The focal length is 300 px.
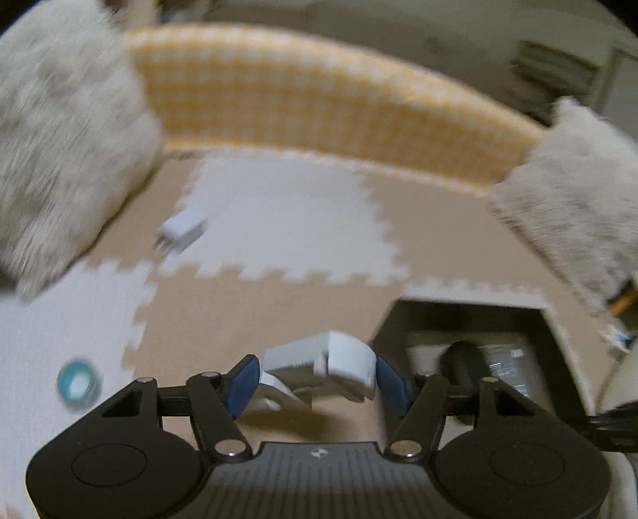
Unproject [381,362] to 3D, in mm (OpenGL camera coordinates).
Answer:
(30, -33, -134)

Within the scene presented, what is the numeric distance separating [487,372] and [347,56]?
472 millimetres

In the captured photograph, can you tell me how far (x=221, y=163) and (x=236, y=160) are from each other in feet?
0.094

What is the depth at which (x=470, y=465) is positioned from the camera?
50 millimetres

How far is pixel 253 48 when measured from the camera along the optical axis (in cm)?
32.8

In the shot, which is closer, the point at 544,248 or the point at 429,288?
the point at 429,288

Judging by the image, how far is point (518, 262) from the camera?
1.476ft

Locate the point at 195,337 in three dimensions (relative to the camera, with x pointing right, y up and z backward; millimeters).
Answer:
(-108, -41, -245)

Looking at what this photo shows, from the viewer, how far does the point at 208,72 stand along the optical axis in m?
0.348

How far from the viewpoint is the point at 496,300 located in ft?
1.188

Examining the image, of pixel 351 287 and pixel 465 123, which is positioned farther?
pixel 465 123

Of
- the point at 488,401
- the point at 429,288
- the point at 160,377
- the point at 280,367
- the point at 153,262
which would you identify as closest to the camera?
the point at 488,401

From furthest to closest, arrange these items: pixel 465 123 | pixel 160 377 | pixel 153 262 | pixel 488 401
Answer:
pixel 465 123 → pixel 153 262 → pixel 160 377 → pixel 488 401

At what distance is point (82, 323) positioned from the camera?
8.72 inches

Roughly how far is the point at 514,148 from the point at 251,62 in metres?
0.538

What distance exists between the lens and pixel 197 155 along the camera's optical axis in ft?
1.549

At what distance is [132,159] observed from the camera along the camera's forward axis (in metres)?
0.307

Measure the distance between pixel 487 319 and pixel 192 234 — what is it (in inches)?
13.03

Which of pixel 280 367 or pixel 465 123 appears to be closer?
pixel 280 367

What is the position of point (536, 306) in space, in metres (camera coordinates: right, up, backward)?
(0.347, -0.023, -0.378)

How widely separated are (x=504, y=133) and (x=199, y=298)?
0.615 m

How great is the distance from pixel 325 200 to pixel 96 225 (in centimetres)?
32.4

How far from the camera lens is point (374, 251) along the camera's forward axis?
37.3cm
